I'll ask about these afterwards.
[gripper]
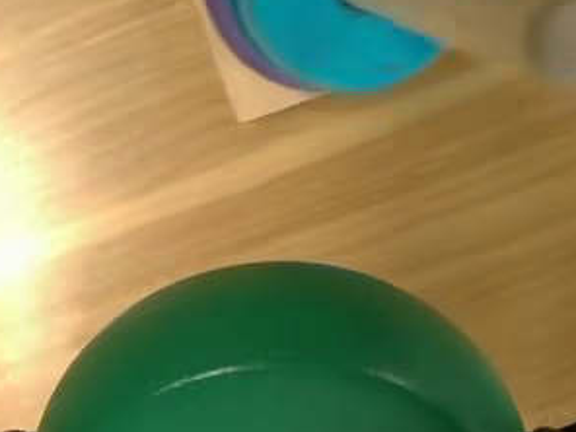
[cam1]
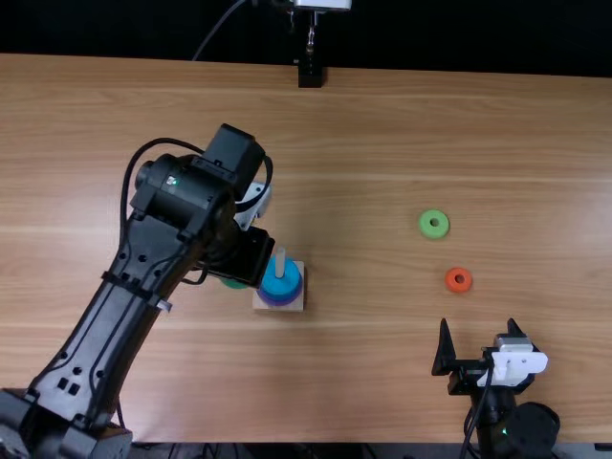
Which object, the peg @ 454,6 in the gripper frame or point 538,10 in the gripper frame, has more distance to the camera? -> Farther: the peg @ 454,6 in the gripper frame
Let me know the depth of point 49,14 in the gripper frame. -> About 26.2 centimetres.
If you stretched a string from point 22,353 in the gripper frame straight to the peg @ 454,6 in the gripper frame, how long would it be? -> ~24.2 centimetres
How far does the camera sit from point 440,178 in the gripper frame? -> Maybe 31.1 centimetres.
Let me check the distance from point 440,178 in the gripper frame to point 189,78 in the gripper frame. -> They're about 10.9 centimetres apart.
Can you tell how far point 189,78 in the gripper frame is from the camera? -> Point 189,78 in the gripper frame sits about 27.8 centimetres away.
